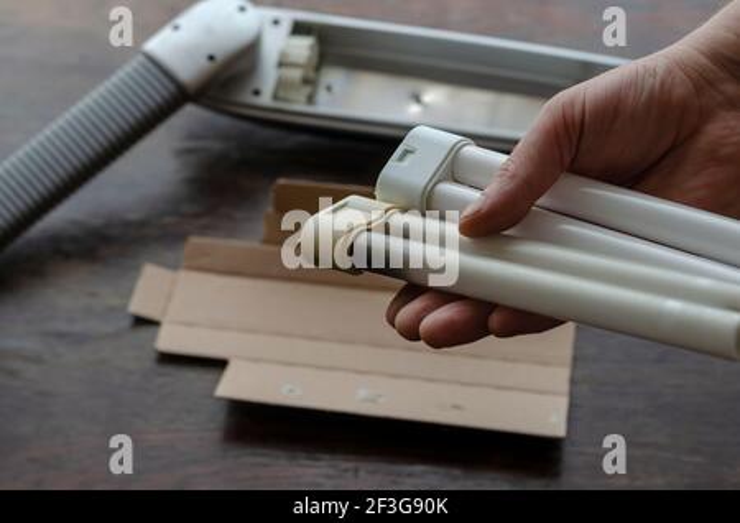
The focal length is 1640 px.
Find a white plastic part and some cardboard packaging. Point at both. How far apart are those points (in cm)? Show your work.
White plastic part: at (418, 166), depth ≈ 66.0 cm
Cardboard packaging: at (341, 339), depth ≈ 78.9 cm
Gap in the image plane ≈ 8.3 cm
Depth gap = 78.9 − 66.0 = 12.9 cm
Distance = √(gap in the image plane² + depth gap²) = √(8.3² + 12.9²) = 15.3 cm
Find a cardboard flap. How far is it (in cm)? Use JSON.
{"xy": [393, 397], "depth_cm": 75.8}
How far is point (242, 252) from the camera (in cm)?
81.7
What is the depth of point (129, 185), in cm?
86.5
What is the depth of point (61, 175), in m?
0.83
